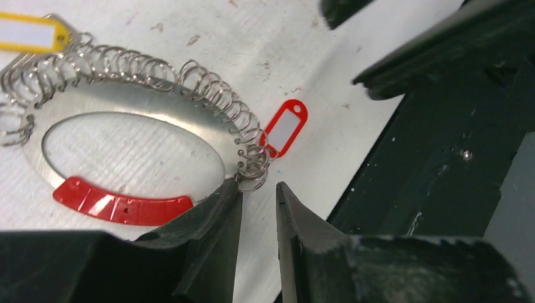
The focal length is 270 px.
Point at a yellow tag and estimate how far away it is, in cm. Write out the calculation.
Location: (30, 34)
Edge pixels: (30, 52), (35, 17)
Apparent span = √((35 - 30)² + (52 - 17)²) = 35 px
Physical span ≈ 2.2 cm
Distance from the camera = focal length · physical span / apparent span = 270 · 2.2 / 35 = 17.0 cm
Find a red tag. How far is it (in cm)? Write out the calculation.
Location: (286, 123)
Edge pixels: (270, 148), (301, 101)
Apparent span = √((301 - 270)² + (148 - 101)²) = 56 px
Physical span ≈ 4.2 cm
Distance from the camera = focal length · physical span / apparent span = 270 · 4.2 / 56 = 20.2 cm
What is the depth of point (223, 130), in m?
0.188
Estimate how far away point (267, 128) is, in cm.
19.7
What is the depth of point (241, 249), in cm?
18.7
